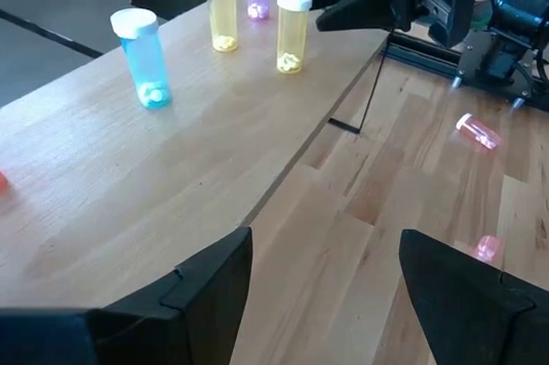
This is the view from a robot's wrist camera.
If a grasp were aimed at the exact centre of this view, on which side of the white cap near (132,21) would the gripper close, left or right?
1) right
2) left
1
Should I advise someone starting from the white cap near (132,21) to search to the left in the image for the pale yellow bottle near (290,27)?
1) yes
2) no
2
